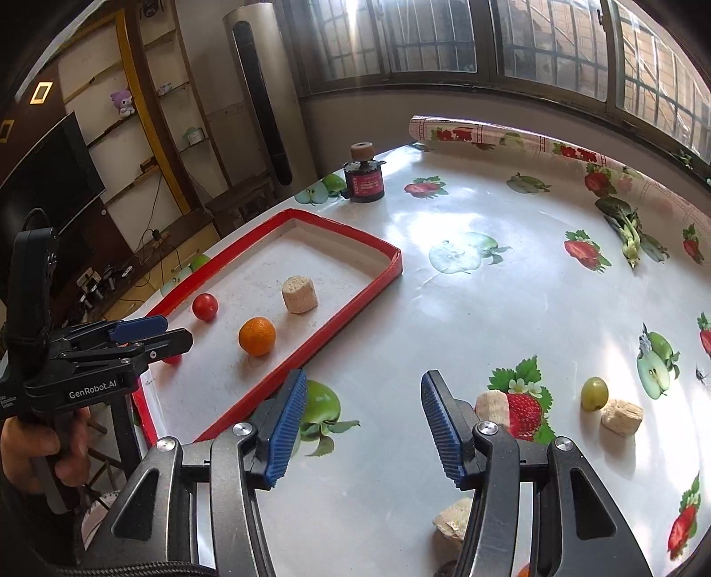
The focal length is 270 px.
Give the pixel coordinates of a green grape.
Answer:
(594, 393)

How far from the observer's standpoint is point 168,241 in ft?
4.855

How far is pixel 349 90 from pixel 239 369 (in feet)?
6.046

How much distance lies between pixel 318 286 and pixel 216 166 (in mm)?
1973

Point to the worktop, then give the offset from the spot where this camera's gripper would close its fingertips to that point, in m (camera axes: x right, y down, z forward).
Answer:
(511,284), offset (0.153, -0.058, 0.124)

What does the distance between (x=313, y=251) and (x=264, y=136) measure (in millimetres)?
1770

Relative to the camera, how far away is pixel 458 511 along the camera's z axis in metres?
0.117

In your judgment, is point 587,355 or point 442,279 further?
point 442,279

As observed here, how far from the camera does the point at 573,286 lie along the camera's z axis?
0.235m

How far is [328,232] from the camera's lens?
1.115 ft

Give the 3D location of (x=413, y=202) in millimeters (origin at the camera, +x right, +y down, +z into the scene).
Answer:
(76, -156, 389)

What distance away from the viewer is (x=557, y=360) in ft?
0.623

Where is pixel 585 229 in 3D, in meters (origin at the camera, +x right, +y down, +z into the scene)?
(0.333, -0.114, 0.296)

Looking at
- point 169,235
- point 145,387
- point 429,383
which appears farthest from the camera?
point 169,235

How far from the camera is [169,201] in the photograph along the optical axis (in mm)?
1563

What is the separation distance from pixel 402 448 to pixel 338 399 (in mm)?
63

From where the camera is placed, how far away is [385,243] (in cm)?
27.7

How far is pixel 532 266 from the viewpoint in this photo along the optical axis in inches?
10.39

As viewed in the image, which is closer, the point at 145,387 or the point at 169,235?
the point at 145,387
